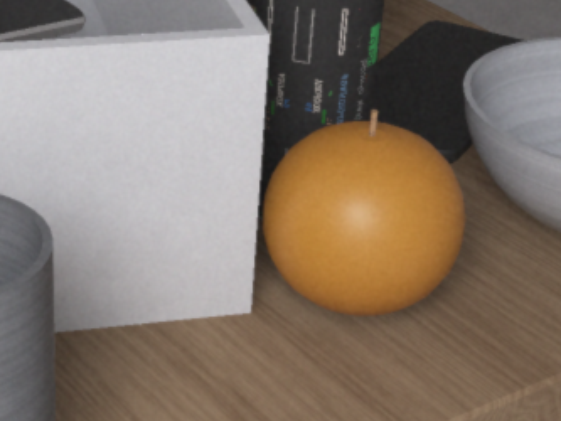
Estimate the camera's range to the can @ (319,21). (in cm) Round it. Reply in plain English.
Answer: The can @ (319,21) appears at a camera distance of 59 centimetres.
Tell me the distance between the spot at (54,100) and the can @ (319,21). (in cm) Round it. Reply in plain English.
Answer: The segment joining the spot at (54,100) and the can @ (319,21) has a length of 13 centimetres.
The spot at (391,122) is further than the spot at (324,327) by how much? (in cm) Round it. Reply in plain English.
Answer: Taking the spot at (324,327) as the reference, the spot at (391,122) is farther away by 15 centimetres.
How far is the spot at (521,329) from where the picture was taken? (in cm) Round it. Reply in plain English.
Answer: The spot at (521,329) has a depth from the camera of 59 centimetres.
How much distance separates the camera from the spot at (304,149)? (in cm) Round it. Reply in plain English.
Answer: The distance between the lens and the spot at (304,149) is 57 centimetres.
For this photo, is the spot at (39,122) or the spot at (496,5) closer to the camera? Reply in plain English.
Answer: Looking at the spot at (39,122) and the spot at (496,5), what sits nearer the lens is the spot at (39,122).
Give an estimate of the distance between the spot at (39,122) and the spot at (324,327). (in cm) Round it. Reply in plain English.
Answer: As the crow flies, the spot at (39,122) to the spot at (324,327) is 14 centimetres.
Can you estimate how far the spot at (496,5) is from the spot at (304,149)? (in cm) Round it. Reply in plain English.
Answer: Taking depth into account, the spot at (304,149) and the spot at (496,5) are 207 centimetres apart.
